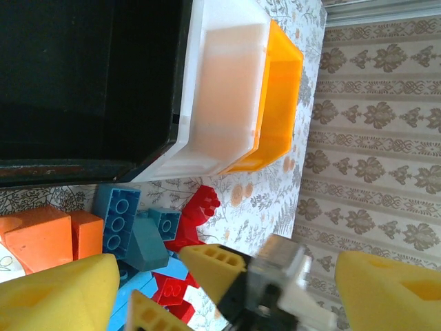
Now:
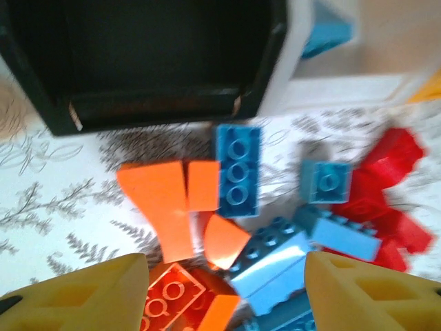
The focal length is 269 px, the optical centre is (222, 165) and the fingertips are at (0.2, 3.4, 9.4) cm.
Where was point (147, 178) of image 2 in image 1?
[37, 235]
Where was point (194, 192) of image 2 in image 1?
[83, 244]
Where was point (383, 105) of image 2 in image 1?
[204, 176]
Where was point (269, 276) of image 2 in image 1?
[122, 302]
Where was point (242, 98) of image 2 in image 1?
[127, 171]
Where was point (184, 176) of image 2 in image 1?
[72, 230]
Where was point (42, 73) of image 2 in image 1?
out of view
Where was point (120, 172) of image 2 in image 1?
[9, 231]
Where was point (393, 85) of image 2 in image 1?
[212, 166]
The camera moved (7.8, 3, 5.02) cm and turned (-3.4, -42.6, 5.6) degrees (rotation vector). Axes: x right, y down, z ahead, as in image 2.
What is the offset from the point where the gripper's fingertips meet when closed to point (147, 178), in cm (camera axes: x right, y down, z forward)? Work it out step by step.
Match in image 1: (37, 235)
Lens distortion: small
With the camera's turn undone = (37, 235) rotated by (3.4, 42.6, -5.6) degrees = (266, 213)
Shift in x = 266 - 147 = 119 px
Pixels from centre = 266 - 222 = 44 px
Depth = (focal length * move right - pixels from centre * move ahead) / shift = (269 * 7.8 - 44 * 5.02) / 119 = (2098.2 - 220.88) / 119 = 1877.32 / 119 = 15.8 cm
Right of the camera = (x - centre x) * depth / focal length = (147 - 222) * 15.8 / 269 = -4.4 cm
Down from the camera = (y - centre y) * depth / focal length = (178 - 165) * 15.8 / 269 = 0.8 cm
Offset = (right, down, depth) - fingertips = (-4.4, 0.8, 15.8) - (0.2, 3.4, 9.4) = (-4.6, -2.6, 6.4) cm
Between the fingers? no
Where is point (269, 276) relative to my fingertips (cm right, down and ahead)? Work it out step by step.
Match in image 1: (122, 302)
Lens distortion: small
With the camera's turn undone = (122, 302) rotated by (3.4, 42.6, -5.6) degrees = (345, 285)
Shift in x = 345 - 269 = 76 px
Pixels from centre = 345 - 222 = 123 px
Depth = (focal length * move right - pixels from centre * move ahead) / shift = (269 * 7.8 - 123 * 5.02) / 76 = (2098.2 - 617.46) / 76 = 1480.74 / 76 = 19.5 cm
Right of the camera = (x - centre x) * depth / focal length = (269 - 222) * 19.5 / 269 = 3.4 cm
Down from the camera = (y - centre y) * depth / focal length = (276 - 165) * 19.5 / 269 = 8.0 cm
Offset = (right, down, depth) - fingertips = (3.4, 8.0, 19.5) - (0.2, 3.4, 9.4) = (3.2, 4.6, 10.1) cm
Between the fingers? no
